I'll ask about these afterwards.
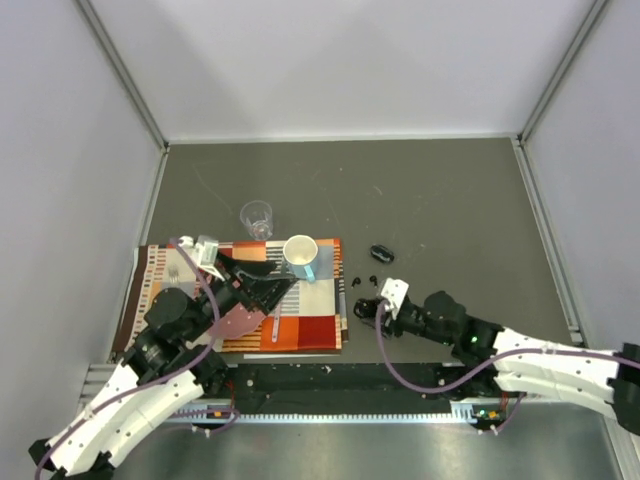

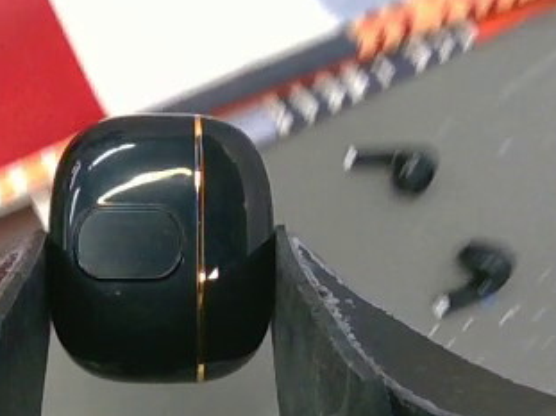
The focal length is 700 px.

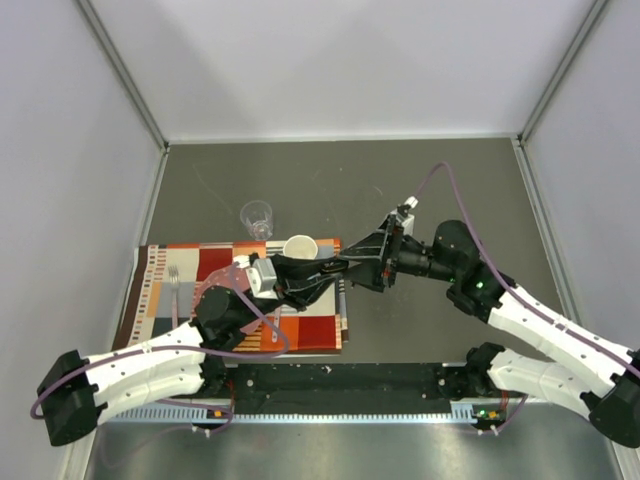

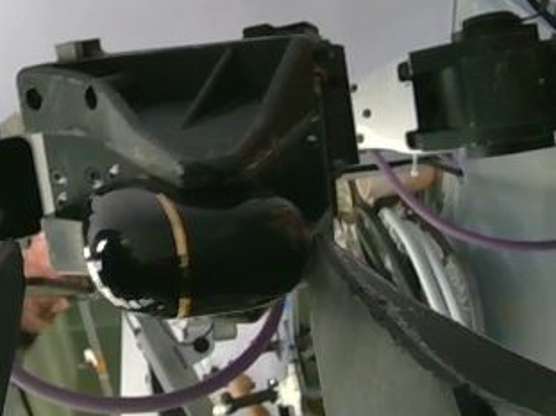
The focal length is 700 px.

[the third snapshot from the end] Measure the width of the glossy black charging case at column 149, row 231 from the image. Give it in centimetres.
4.3 centimeters
